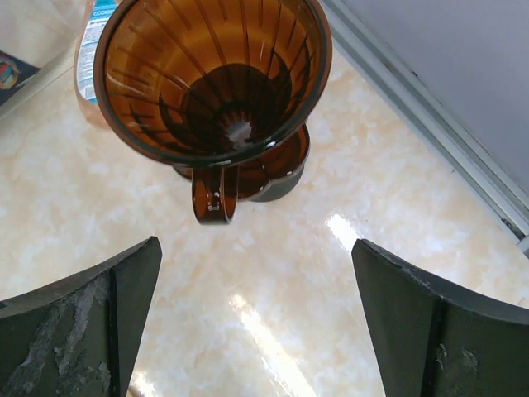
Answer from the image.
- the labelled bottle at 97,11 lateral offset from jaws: left: 7 inches
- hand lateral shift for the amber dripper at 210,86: left: 1 inch
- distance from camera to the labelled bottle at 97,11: 13 inches
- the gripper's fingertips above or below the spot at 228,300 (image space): above
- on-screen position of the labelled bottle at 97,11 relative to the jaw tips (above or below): above
